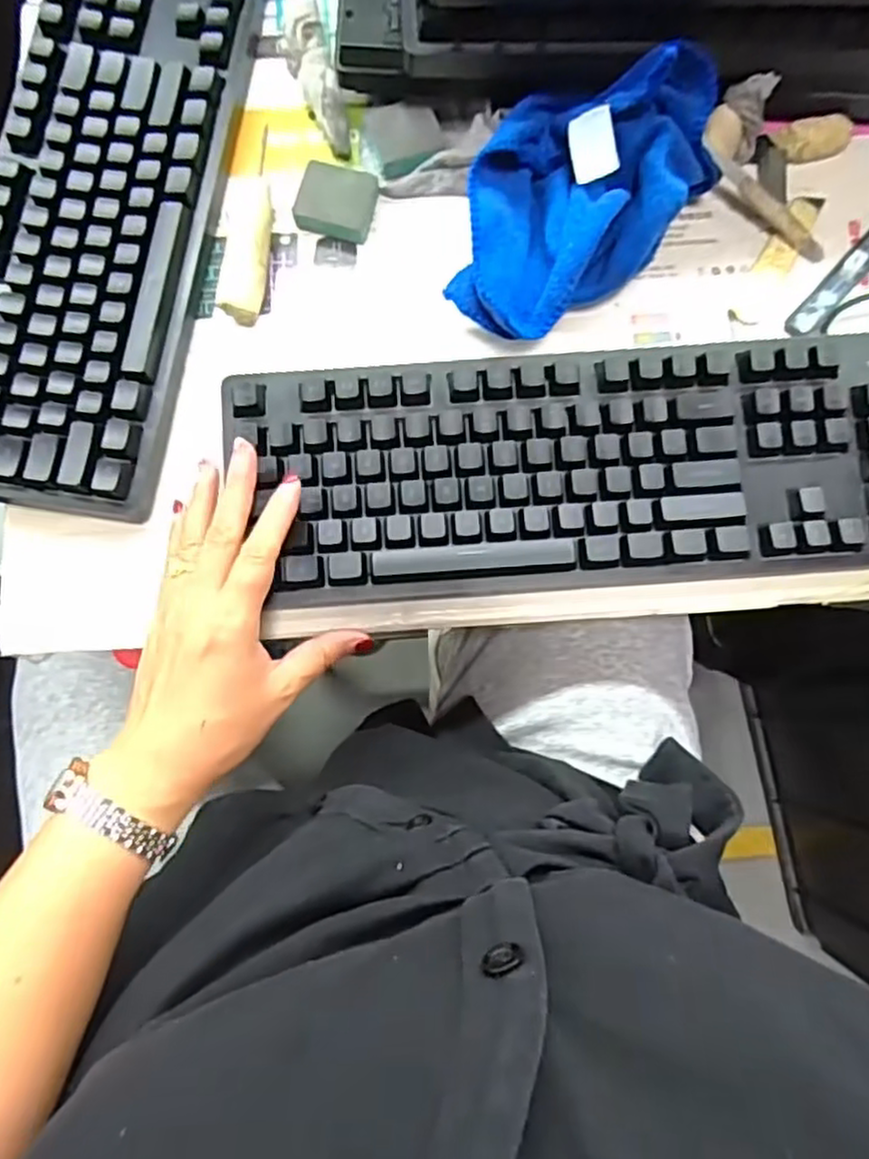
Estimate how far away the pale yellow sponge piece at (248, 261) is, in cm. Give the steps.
Edge pixels: (263, 177), (237, 323)
True size ≈ 9.3 cm
Size in pixels = √((263 - 237)² + (323 - 177)²) = 148 px
Focal length ≈ 690 px
Distance = focal length × true size / size in pixels = 690 × 9.3 / 148 = 43.4 cm
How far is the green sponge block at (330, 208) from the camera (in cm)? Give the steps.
Edge pixels: (297, 192), (375, 211)
True size ≈ 5.1 cm
Size in pixels = √((375 - 297)² + (211 - 192)²) = 80 px
Distance = focal length × true size / size in pixels = 690 × 5.1 / 80 = 44.0 cm
